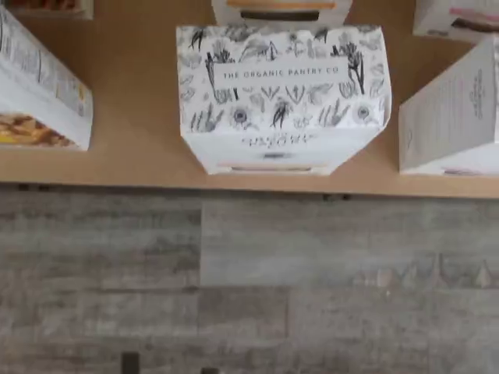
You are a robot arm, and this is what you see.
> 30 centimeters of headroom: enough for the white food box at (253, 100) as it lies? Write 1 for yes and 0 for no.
1
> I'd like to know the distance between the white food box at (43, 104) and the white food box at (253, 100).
It comes to 17.1 centimeters.
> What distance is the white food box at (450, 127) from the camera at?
33.9 centimeters or so.
